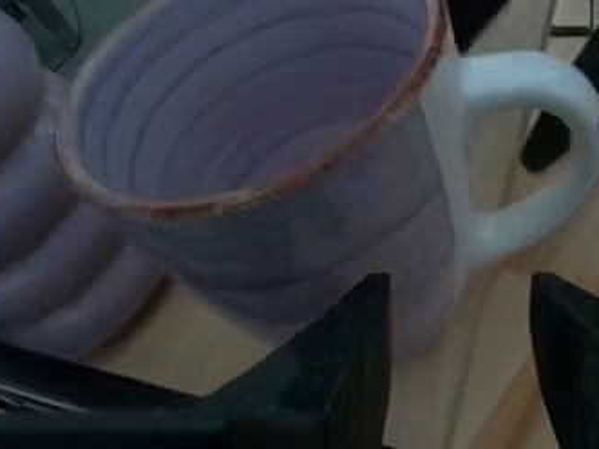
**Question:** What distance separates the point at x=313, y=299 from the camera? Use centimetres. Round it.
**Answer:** About 12 cm.

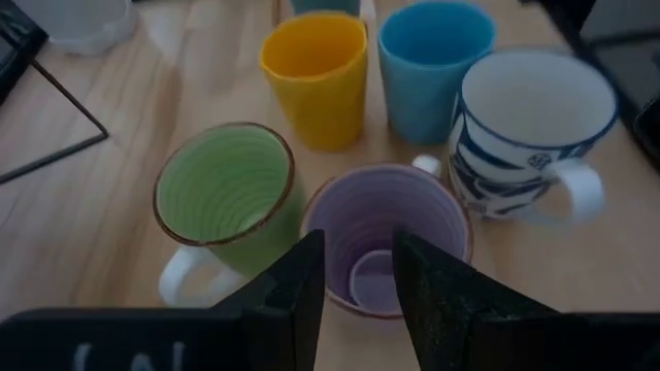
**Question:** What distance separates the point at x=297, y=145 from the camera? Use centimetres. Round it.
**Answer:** About 34 cm.

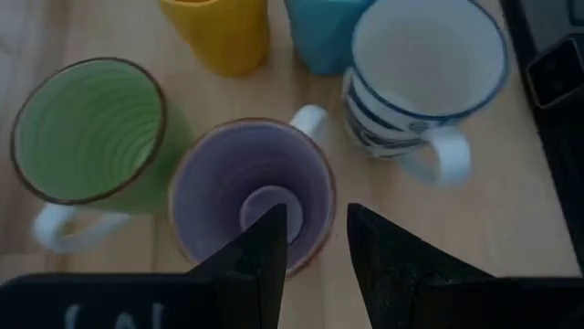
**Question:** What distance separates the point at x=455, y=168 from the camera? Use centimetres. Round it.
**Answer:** About 16 cm.

